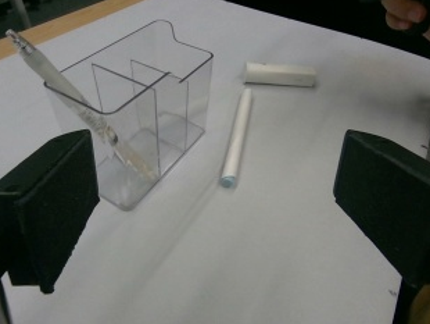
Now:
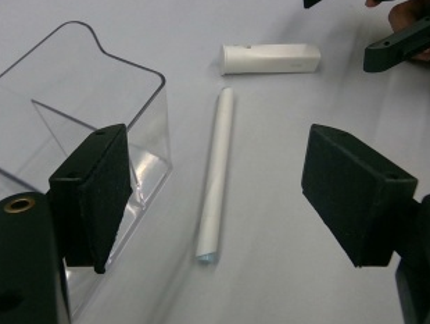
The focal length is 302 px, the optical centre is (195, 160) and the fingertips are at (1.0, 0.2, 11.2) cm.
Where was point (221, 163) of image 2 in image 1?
[241, 129]
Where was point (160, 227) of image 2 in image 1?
[196, 164]
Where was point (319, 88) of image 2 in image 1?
[315, 97]
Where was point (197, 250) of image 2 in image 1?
[222, 174]
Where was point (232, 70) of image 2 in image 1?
[251, 79]
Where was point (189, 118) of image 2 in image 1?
[219, 106]
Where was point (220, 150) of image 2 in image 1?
[241, 122]
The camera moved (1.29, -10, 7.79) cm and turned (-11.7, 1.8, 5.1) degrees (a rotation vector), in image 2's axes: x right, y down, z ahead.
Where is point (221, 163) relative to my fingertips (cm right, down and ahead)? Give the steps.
In image 1: (241, 129)
Lens distortion: small
Corrected for the turn = (241, 129) rotated by (11.7, -1.8, -5.1) degrees = (227, 61)
Shift in y = 61 − 163 = -102 px
Pixels from centre = 61 − 160 = -99 px
Depth = (focal length × move down − pixels from centre × move ahead) ÷ shift = (302 × (-10) − (-99) × 7.79) ÷ (-102) = (-3020 − (-771.21)) ÷ (-102) = -2248.79 ÷ (-102) = 22.0 cm
Right of the camera = (x − centre x) × depth ÷ focal length = (221 − 195) × 22.0 ÷ 302 = 1.9 cm
Down from the camera = (y − centre y) × depth ÷ focal length = (163 − 160) × 22.0 ÷ 302 = 0.2 cm
Offset = (right, down, depth) − fingertips = (1.9, 0.2, 22.0) − (1.0, 0.2, 11.2) = (0.9, 0.0, 10.8) cm
Is that point where the fingertips would close? no
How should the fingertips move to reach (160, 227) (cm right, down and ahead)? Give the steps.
In image 1: (196, 164)
Lens distortion: small
Corrected for the turn = (196, 164) rotated by (11.7, -1.8, -5.1) degrees = (184, 102)
Shift in y = 102 − 227 = -125 px
Pixels from centre = 102 − 160 = -58 px
Depth = (focal length × move down − pixels from centre × move ahead) ÷ shift = (302 × (-10) − (-58) × 7.79) ÷ (-125) = (-3020 − (-451.82)) ÷ (-125) = -2568.18 ÷ (-125) = 20.5 cm
Right of the camera = (x − centre x) × depth ÷ focal length = (160 − 195) × 20.5 ÷ 302 = -2.4 cm
Down from the camera = (y − centre y) × depth ÷ focal length = (227 − 160) × 20.5 ÷ 302 = 4.5 cm
Offset = (right, down, depth) − fingertips = (-2.4, 4.5, 20.5) − (1.0, 0.2, 11.2) = (-3.4, 4.3, 9.3) cm
Is that point where the fingertips would close? no
